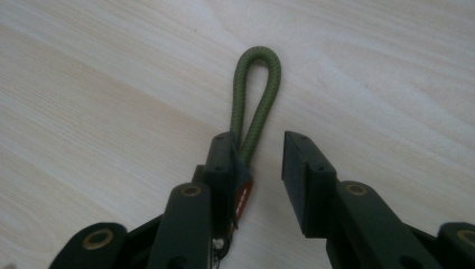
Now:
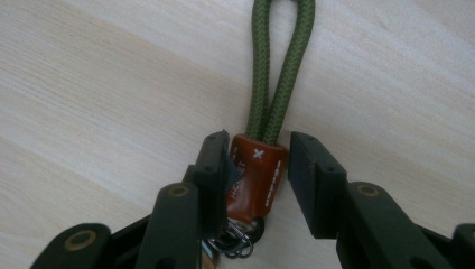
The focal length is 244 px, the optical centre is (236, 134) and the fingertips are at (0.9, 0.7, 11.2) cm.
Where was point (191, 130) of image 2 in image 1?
[177, 164]
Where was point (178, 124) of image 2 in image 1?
[167, 159]
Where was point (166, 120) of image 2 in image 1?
[158, 155]
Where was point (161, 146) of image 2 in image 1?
[154, 176]
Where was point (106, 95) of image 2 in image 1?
[115, 134]
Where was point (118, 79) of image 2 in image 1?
[124, 122]
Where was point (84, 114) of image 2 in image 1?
[97, 149]
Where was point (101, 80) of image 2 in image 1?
[111, 122]
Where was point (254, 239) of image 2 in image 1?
[220, 255]
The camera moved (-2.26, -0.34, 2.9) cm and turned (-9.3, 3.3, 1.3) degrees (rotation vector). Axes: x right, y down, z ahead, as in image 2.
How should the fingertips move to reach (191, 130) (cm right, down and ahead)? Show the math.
Same point in image 1: (177, 164)
Lens distortion: small
Corrected for the turn = (177, 164) rotated by (9.3, -3.3, -1.3) degrees = (163, 126)
Shift in x = 163 - 191 = -28 px
Pixels from centre = 163 - 236 = -73 px
Depth = (focal length * move right - pixels from centre * move ahead) / shift = (244 * (-2.26) - (-73) * 2.9) / (-28) = (-551.44 - (-211.7)) / (-28) = -339.74 / (-28) = 12.1 cm
Right of the camera = (x - centre x) * depth / focal length = (191 - 236) * 12.1 / 244 = -2.2 cm
Down from the camera = (y - centre y) * depth / focal length = (130 - 134) * 12.1 / 244 = -0.2 cm
Offset = (right, down, depth) - fingertips = (-2.2, -0.2, 12.1) - (0.9, 0.7, 11.2) = (-3.1, -0.9, 0.9) cm
Between the fingers? maybe
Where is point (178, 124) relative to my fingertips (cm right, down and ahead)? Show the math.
Same point in image 1: (167, 159)
Lens distortion: small
Corrected for the turn = (167, 159) rotated by (9.3, -3.3, -1.3) degrees = (152, 121)
Shift in x = 152 - 178 = -26 px
Pixels from centre = 152 - 236 = -84 px
Depth = (focal length * move right - pixels from centre * move ahead) / shift = (244 * (-2.26) - (-84) * 2.9) / (-26) = (-551.44 - (-243.6)) / (-26) = -307.84 / (-26) = 11.8 cm
Right of the camera = (x - centre x) * depth / focal length = (178 - 236) * 11.8 / 244 = -2.8 cm
Down from the camera = (y - centre y) * depth / focal length = (124 - 134) * 11.8 / 244 = -0.5 cm
Offset = (right, down, depth) - fingertips = (-2.8, -0.5, 11.8) - (0.9, 0.7, 11.2) = (-3.7, -1.2, 0.6) cm
Between the fingers? maybe
